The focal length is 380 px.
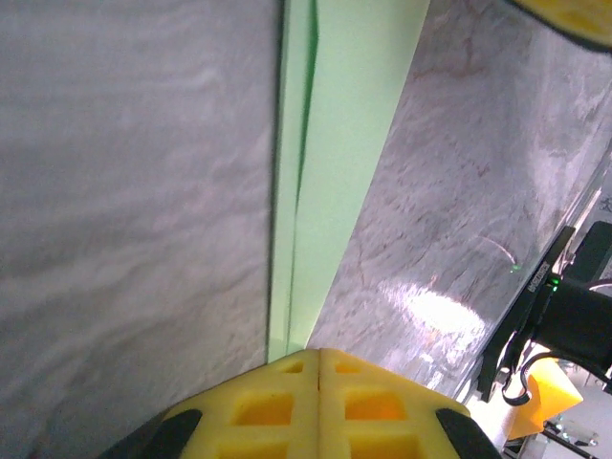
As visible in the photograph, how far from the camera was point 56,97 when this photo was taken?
3.9 cm

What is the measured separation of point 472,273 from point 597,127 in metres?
0.25

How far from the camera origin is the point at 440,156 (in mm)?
112

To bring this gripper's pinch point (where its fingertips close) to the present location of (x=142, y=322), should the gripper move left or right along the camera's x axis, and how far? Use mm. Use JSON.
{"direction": "left", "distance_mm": 26}

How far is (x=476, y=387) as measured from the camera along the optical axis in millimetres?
303

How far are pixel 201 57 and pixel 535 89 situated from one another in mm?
164

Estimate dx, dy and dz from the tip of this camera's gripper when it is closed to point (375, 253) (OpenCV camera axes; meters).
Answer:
(0.016, -0.029, 0.009)

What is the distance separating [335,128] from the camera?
73 mm

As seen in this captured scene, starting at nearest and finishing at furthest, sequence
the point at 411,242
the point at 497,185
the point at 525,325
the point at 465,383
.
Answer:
the point at 411,242
the point at 497,185
the point at 465,383
the point at 525,325

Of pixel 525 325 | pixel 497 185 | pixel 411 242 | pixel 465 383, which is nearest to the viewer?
pixel 411 242

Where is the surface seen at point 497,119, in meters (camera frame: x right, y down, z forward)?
(0.070, -0.041, 0.139)

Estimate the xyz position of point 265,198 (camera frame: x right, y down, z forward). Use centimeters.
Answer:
(-0.8, -0.6, 6.6)

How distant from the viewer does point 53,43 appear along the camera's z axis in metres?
0.04

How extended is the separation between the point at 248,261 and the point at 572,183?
351mm

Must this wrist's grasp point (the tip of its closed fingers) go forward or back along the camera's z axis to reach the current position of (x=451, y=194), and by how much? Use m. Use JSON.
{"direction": "forward", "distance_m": 0.036}

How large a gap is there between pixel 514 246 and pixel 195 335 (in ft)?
0.73

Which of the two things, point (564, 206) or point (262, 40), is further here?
point (564, 206)

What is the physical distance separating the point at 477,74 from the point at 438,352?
12.7 centimetres

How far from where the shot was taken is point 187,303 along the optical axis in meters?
0.06

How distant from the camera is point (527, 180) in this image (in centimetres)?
20.1

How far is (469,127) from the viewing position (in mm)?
122

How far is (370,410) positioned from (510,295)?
0.25 m

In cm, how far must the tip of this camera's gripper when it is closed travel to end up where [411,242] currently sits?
4.9

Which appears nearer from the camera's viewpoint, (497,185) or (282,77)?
(282,77)

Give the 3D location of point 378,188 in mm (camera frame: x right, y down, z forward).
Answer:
(17, -10, 92)

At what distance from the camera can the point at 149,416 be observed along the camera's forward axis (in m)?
0.06

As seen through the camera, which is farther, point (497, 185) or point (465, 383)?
point (465, 383)
